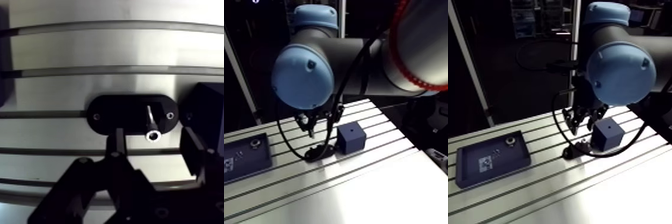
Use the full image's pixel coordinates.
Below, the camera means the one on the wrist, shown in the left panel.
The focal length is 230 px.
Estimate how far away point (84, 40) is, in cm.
23.8
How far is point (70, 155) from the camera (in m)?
0.28
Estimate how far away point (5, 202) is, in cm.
29.0
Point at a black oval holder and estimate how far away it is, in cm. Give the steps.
Pixel: (118, 113)
Endpoints: (86, 114), (178, 114)
Span in the image = 178 - 86 = 92 px
True span: about 10.3 cm
Distance from the camera = focal length * true span / span in the image = 230 * 10.3 / 92 = 25.8 cm
